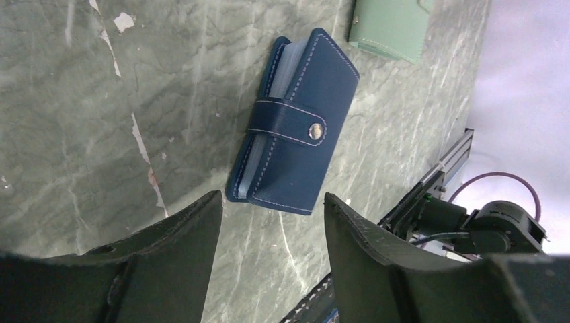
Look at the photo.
Query: How wide do my fingers need to spread to hold the closing strap near (283, 119)? In centimetres, please. Reply in plain English.
Result: 2.1 centimetres
Query: Next: the pale green wallet near (388, 28) or the closing strap near (283, 119), which is closer to the camera? Reply in plain English.
Result: I'd say the closing strap.
Query: Sanity check: how long is the card holder near (309, 80) really? In centimetres, please. Reply in plain English.
Result: 10.4 centimetres, roughly.
Query: Give an estimate of the distance between the pale green wallet near (388, 28) and the closing strap near (283, 119). In centimetres, please. Reply in plain English.
Result: 12.3 centimetres or so.
Query: From end to end, how long is the closing strap near (283, 119)? In centimetres, please. Reply in plain English.
Result: Looks like 4.5 centimetres.
Query: Estimate the distance between the camera and the card holder near (309, 80). In centimetres, please. Reply in plain English.
Result: 16.4 centimetres.
